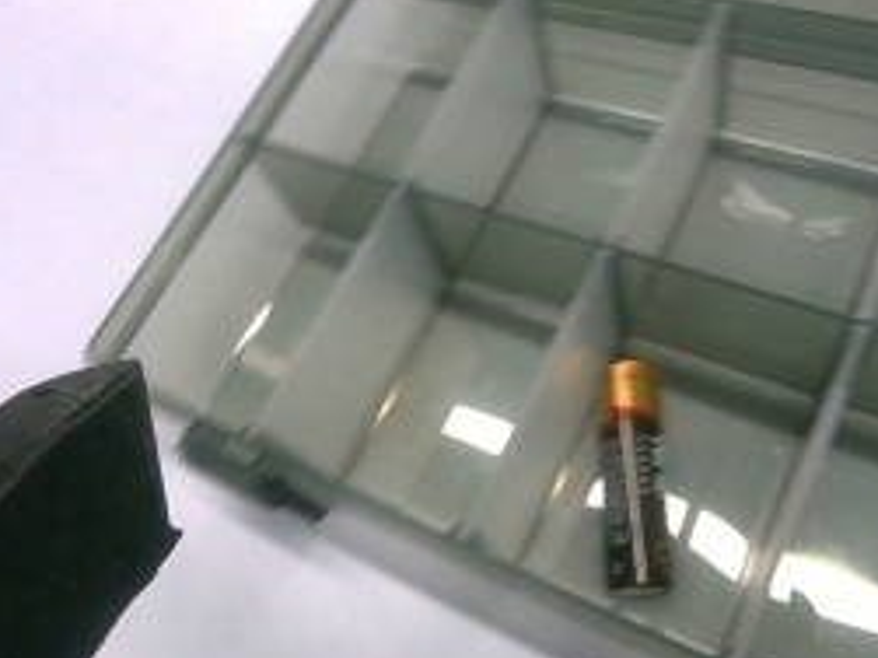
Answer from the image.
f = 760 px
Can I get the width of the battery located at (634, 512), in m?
0.012 meters or so.
